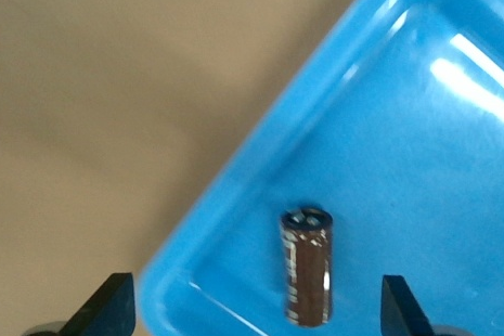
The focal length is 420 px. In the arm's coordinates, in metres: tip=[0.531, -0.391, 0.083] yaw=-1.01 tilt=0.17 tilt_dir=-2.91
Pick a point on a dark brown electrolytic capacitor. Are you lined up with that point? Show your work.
Dark brown electrolytic capacitor: pixel (308, 268)
Going straight down, the gripper lands at: (274, 209)
Offset right in the image: about 0.020 m
Offset up in the image: about -0.021 m
Image right, in the arm's axes = (cos(yaw), sin(yaw)) = (cos(-1.01), sin(-1.01)) = (0.532, -0.847)
Image up, in the arm's axes = (-sin(yaw), cos(yaw)) = (0.847, 0.532)
Move = offset right * image right + offset up * image up = 0.020 * (0.532, -0.847) + (-0.021) * (0.847, 0.532) = (-0.007, -0.028) m
Target = tip + move = (0.531, -0.391) + (-0.007, -0.028) = (0.524, -0.419) m
Length of the move = sqrt((-0.007)^2 + (-0.028)^2) = 0.029 m
Lined up (within 0.02 m)? 0.029 >= 0.02, so no
